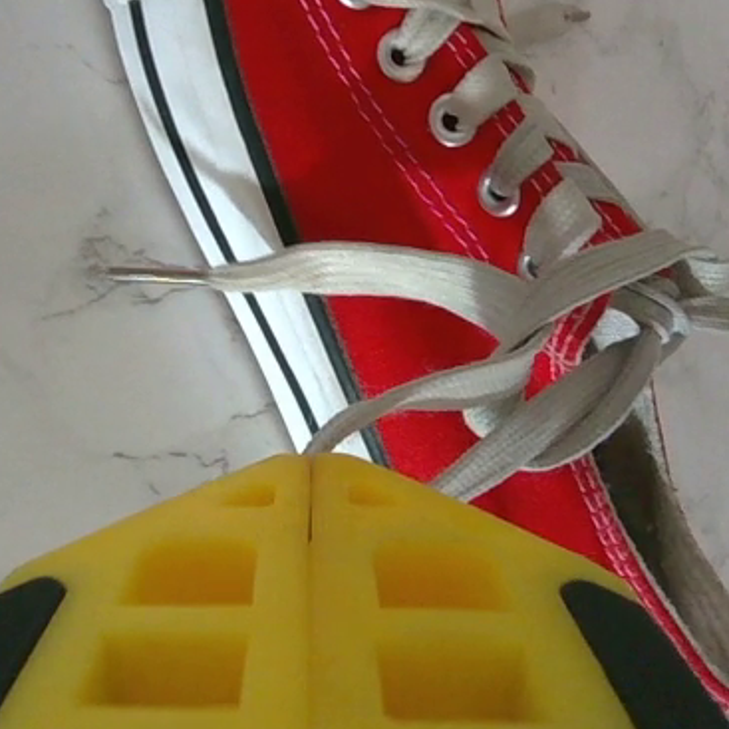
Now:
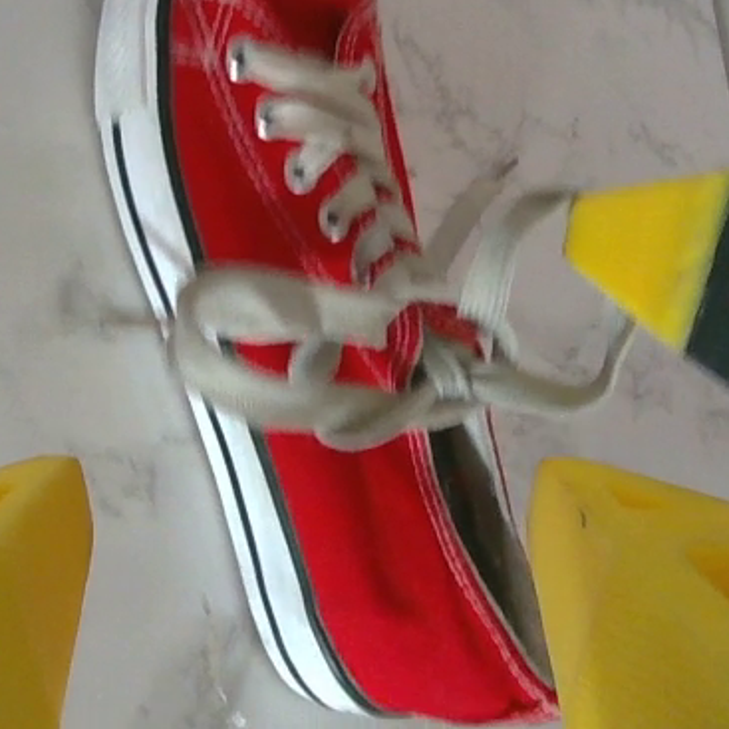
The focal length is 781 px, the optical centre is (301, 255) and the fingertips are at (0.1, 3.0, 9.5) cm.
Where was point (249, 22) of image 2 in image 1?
out of view
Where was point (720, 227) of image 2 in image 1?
out of view
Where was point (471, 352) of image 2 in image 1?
[679, 287]
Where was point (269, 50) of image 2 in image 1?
out of view
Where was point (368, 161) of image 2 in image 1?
[493, 35]
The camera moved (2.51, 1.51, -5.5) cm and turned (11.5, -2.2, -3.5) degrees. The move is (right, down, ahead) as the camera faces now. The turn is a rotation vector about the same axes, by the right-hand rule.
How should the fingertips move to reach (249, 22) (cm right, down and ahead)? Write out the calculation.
Match in image 1: out of view, so can't triangulate
Depth by eye ≈ 19.8 cm
Right of the camera = (x - centre x) × depth / focal length = (249 - 301) × 19.8 / 781 = -1.3 cm
Down from the camera = (y - centre y) × depth / focal length = (22 - 255) × 19.8 / 781 = -5.9 cm
From the fingertips = (right, down, depth) - fingertips = (-1.3, -5.9, 19.8) - (0.1, 3.0, 9.5) = (-1.4, -8.9, 10.3) cm
Would closing now pinch that exact spot? no
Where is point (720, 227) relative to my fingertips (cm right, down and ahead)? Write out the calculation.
Match in image 1: out of view, so can't triangulate
Depth by eye ≈ 13.9 cm
Right of the camera = (x - centre x) × depth / focal length = (720 - 301) × 13.9 / 781 = 7.5 cm
Down from the camera = (y - centre y) × depth / focal length = (227 - 255) × 13.9 / 781 = -0.5 cm
From the fingertips = (right, down, depth) - fingertips = (7.5, -0.5, 13.9) - (0.1, 3.0, 9.5) = (7.4, -3.5, 4.4) cm
Would closing now pinch that exact spot? no
